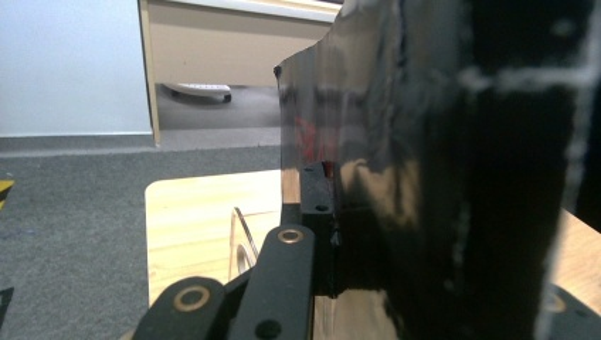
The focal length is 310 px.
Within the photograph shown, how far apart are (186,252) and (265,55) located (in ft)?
4.31

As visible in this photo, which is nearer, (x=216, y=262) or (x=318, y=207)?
(x=318, y=207)

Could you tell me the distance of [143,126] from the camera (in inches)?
58.96

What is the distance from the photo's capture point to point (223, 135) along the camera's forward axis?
5.664 ft

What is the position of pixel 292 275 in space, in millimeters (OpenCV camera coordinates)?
(-2, 21, 62)

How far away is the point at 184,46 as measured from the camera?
1356 mm

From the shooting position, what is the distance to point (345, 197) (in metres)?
0.09

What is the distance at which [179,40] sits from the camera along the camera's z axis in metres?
1.33

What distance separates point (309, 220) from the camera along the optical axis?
85 millimetres

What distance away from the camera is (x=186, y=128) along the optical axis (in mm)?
1712

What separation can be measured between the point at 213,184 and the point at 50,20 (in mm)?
1158

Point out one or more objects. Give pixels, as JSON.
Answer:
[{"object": "magazine", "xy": [427, 176]}]

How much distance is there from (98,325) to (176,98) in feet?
4.72

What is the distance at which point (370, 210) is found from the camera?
2.79 inches

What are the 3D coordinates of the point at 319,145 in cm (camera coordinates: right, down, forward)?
(0.7, -0.9, 11.6)

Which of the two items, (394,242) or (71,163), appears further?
(71,163)

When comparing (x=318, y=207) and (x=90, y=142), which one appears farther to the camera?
(x=90, y=142)

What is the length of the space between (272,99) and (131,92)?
40.40 inches
